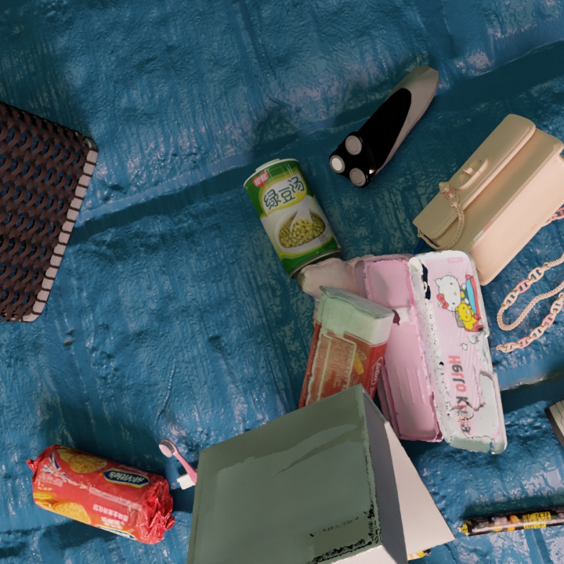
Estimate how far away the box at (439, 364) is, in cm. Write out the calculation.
Endpoints: (422, 253), (461, 449)
Actual size: about 20.0 cm
Apparent size = sqrt((461 - 422)^2 + (449 - 253)^2) = 200 px
Focal length: about 720 px
Distance = focal length * actual size / apparent size = 720 * 20.0 / 200 = 72.0 cm
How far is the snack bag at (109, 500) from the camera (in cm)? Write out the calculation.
Endpoints: (27, 464), (172, 509)
Actual size: about 17.2 cm
Apparent size = sqrt((172 - 27)^2 + (509 - 464)^2) = 152 px
Distance = focal length * actual size / apparent size = 720 * 17.2 / 152 = 81.5 cm
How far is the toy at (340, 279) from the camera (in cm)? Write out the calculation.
Endpoints: (297, 275), (373, 256)
Actual size: about 8.4 cm
Apparent size = sqrt((373 - 297)^2 + (275 - 256)^2) = 78 px
Distance = focal length * actual size / apparent size = 720 * 8.4 / 78 = 77.5 cm
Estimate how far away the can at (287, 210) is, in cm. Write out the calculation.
Endpoints: (265, 163), (315, 262)
Actual size: about 12.3 cm
Apparent size = sqrt((315 - 265)^2 + (262 - 163)^2) = 111 px
Distance = focal length * actual size / apparent size = 720 * 12.3 / 111 = 79.8 cm
